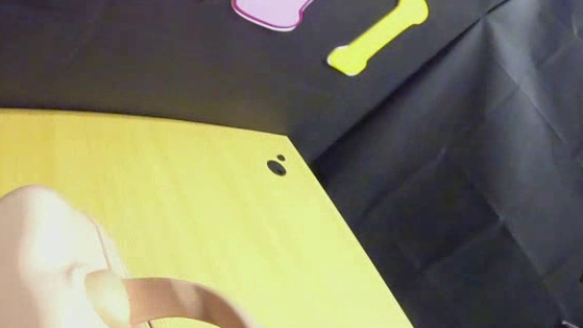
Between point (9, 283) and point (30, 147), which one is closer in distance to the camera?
point (9, 283)

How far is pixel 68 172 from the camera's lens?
0.44 meters

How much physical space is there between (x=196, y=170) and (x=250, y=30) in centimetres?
32.2

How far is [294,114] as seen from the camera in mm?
908

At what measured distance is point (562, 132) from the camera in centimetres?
85.9

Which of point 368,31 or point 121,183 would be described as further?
point 368,31

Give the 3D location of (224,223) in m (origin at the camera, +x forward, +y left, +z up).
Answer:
(0.594, 0.121, -0.118)

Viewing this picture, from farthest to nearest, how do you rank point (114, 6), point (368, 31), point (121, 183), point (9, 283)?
point (368, 31)
point (121, 183)
point (114, 6)
point (9, 283)

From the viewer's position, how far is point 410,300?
3.793 feet

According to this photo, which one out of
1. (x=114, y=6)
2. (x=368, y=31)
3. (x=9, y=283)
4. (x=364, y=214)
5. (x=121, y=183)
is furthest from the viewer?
(x=364, y=214)

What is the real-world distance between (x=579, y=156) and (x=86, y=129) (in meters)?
1.39

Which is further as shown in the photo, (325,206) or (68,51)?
(325,206)

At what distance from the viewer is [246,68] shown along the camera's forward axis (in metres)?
0.66

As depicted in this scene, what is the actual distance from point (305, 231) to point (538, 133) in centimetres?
86.0

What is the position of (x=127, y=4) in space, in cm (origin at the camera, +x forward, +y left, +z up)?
(38.0, 22.1, 26.4)

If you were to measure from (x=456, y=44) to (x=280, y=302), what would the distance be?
1.01 m

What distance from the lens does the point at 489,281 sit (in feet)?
3.35

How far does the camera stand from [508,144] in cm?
94.8

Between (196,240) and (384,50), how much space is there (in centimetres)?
66.9

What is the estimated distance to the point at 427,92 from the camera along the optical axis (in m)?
1.03

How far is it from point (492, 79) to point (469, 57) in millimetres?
108

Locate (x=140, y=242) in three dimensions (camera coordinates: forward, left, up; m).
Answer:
(0.446, 0.222, -0.122)

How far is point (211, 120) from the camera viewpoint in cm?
78.8
